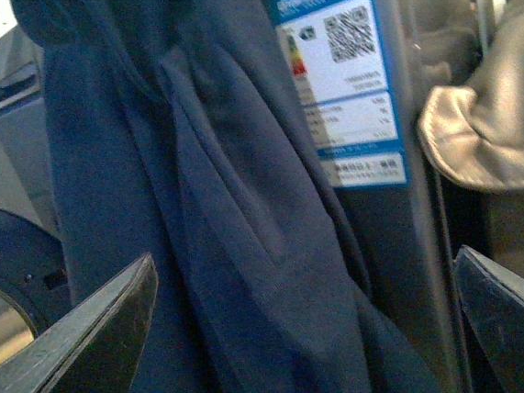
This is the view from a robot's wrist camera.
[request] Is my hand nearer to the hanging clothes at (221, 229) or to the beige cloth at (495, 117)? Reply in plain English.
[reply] Closest is the hanging clothes.
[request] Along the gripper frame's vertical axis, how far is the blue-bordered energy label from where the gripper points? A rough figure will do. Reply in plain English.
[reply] The blue-bordered energy label is 1 centimeter up.
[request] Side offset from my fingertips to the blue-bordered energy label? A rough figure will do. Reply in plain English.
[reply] Around 4 centimeters to the right.
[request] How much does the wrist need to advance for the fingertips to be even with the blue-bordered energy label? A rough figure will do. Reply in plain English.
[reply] Close to 15 centimeters.
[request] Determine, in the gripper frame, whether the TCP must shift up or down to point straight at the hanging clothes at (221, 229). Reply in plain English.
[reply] It's down in the gripper's frame.
